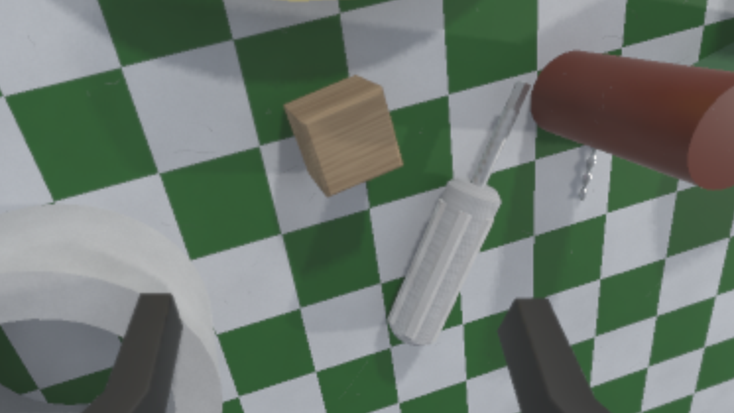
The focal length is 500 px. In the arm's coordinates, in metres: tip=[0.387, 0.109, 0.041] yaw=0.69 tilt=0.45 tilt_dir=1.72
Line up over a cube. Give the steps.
Cube: pixel (345, 134)
Going straight down, the gripper lands at: (291, 220)
Offset right in the image ≈ 0.011 m
Offset up in the image ≈ 0.042 m
Image right, in the arm's axes = (cos(yaw), sin(yaw)) = (cos(0.69), sin(0.69)) = (0.771, 0.637)
Image up, in the arm's axes = (-sin(yaw), cos(yaw)) = (-0.637, 0.771)
Move = offset right × image right + offset up × image up = 0.011 × (0.771, 0.637) + 0.042 × (-0.637, 0.771) = (-0.018, 0.039) m
New position = tip + move = (0.387, 0.109) + (-0.018, 0.039) = (0.369, 0.148) m
Length of the move = √((-0.018)² + 0.039²) = 0.043 m
Lined up before moving (within 0.02 m)? 0.043 ≥ 0.02, so no
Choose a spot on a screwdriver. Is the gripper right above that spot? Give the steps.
Screwdriver: pixel (451, 240)
Going straight down, the gripper lands at: (291, 220)
Offset right in the image ≈ 0.058 m
Offset up in the image ≈ -0.005 m
Image right, in the arm's axes = (cos(yaw), sin(yaw)) = (cos(0.69), sin(0.69)) = (0.771, 0.637)
Image up, in the arm's axes = (-sin(yaw), cos(yaw)) = (-0.637, 0.771)
Move = offset right × image right + offset up × image up = 0.058 × (0.771, 0.637) + (-0.005) × (-0.637, 0.771) = (0.048, 0.033) m
New position = tip + move = (0.387, 0.109) + (0.048, 0.033) = (0.435, 0.142) m
Length of the move = √(0.048² + 0.033²) = 0.058 m
Lined up (within 0.02 m)? 0.058 ≥ 0.02, so no
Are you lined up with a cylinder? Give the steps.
Cylinder: pixel (664, 115)
Going straight down, the gripper lands at: (291, 220)
Offset right in the image ≈ 0.097 m
Offset up in the image ≈ 0.050 m
Image right, in the arm's axes = (cos(yaw), sin(yaw)) = (cos(0.69), sin(0.69)) = (0.771, 0.637)
Image up, in the arm's axes = (-sin(yaw), cos(yaw)) = (-0.637, 0.771)
Move = offset right × image right + offset up × image up = 0.097 × (0.771, 0.637) + 0.050 × (-0.637, 0.771) = (0.043, 0.100) m
New position = tip + move = (0.387, 0.109) + (0.043, 0.100) = (0.430, 0.209) m
Length of the move = √(0.043² + 0.100²) = 0.109 m
Lined up (within 0.02 m)? 0.109 ≥ 0.02, so no
